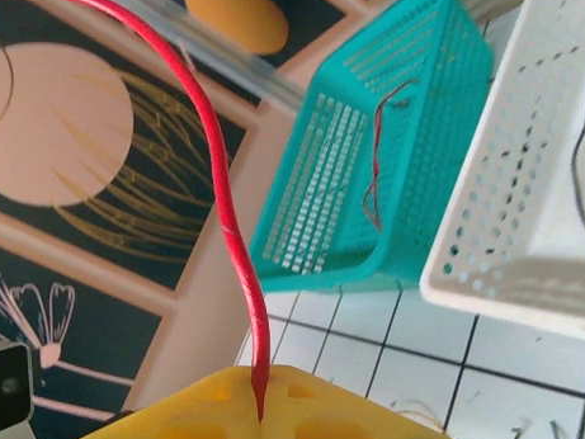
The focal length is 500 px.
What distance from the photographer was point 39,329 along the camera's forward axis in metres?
0.695

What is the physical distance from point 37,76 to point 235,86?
1.059 ft

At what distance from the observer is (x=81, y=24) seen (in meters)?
0.753

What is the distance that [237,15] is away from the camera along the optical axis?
0.768 metres

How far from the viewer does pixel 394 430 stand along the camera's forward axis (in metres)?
0.069

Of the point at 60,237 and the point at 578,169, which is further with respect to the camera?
the point at 60,237

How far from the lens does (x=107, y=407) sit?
0.730 m

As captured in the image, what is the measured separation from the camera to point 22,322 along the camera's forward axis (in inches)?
26.92

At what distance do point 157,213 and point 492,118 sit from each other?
1.791ft

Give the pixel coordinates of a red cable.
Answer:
(213,141)

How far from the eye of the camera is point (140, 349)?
76.0 cm

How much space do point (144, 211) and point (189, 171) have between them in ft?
0.333

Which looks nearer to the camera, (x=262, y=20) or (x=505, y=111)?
(x=505, y=111)

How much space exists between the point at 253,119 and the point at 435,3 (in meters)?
0.410

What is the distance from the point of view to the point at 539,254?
39.8 cm

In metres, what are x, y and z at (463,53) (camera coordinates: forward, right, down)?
(0.508, 0.169, -0.165)

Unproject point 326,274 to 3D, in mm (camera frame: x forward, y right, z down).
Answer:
(440, 29, 48)

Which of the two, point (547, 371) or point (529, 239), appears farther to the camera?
point (529, 239)
